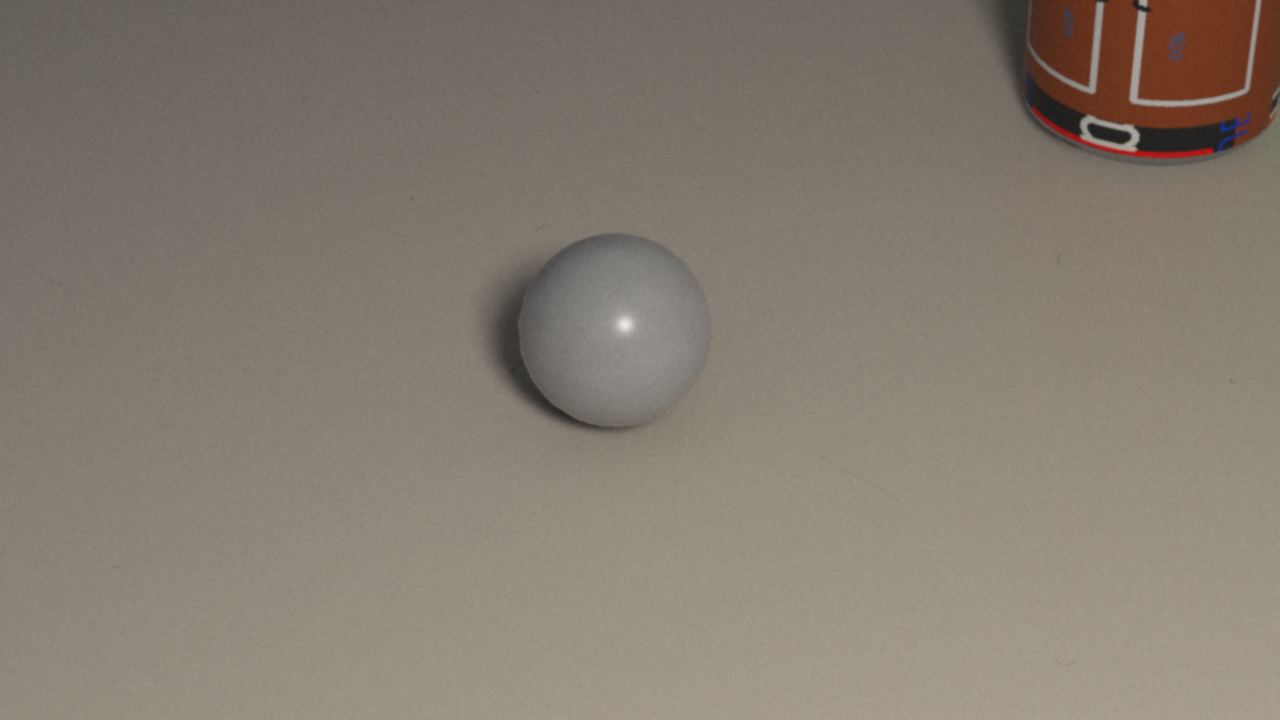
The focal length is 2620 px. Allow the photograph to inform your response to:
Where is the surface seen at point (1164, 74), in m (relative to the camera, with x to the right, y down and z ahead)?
(0.130, -0.071, 0.647)

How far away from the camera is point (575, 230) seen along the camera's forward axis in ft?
2.13

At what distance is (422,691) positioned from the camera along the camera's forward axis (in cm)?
51.9

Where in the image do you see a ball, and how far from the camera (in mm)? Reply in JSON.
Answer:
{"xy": [615, 330], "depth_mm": 558}

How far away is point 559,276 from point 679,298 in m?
0.03

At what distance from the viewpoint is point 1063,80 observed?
26.08 inches

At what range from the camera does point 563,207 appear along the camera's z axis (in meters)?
0.66

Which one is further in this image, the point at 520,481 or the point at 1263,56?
the point at 1263,56

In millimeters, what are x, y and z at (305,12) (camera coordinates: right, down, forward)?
(-95, -99, 743)

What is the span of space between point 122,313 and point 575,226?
4.44 inches

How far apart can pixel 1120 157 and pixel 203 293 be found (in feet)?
0.76

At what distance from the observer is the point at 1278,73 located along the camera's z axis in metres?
0.67

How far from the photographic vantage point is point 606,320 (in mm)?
558

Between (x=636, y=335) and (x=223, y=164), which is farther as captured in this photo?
(x=223, y=164)

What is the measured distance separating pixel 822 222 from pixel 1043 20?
7.8cm

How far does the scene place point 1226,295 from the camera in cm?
62.1

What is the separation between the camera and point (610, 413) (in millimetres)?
568

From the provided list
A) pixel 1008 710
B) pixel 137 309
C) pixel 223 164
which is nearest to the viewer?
pixel 1008 710
